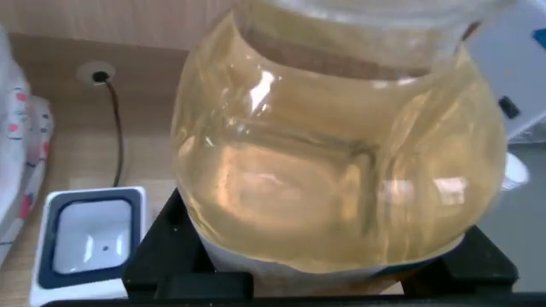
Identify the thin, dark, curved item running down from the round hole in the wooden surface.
It is a black cable.

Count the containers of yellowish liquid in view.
Just one.

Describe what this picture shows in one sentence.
A rounded, clear container of pale yellow liquid is held up close by dark gripper jaws, with a wooden surface, a black cable and a small white-framed square device behind it.

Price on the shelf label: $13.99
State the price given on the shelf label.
The price is $13.99.

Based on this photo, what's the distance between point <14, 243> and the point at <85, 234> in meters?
0.103 m

